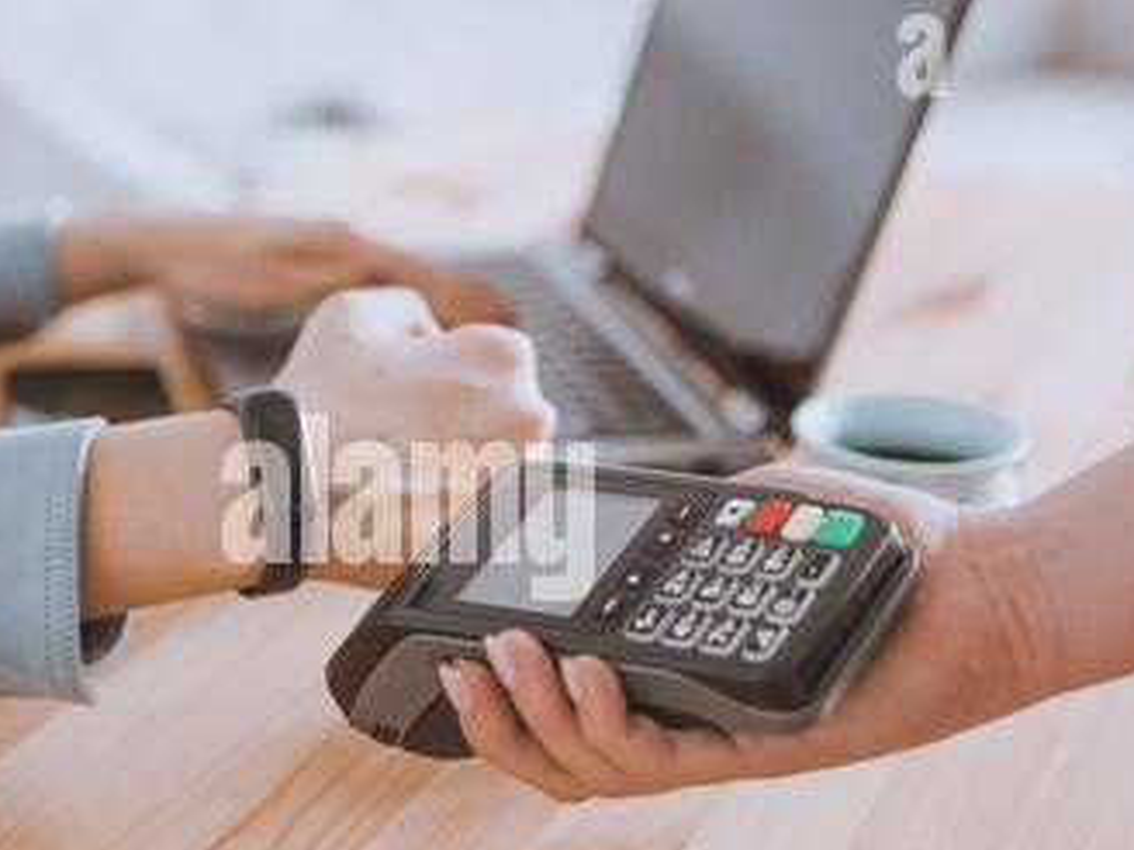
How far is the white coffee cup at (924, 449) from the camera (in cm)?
75.2
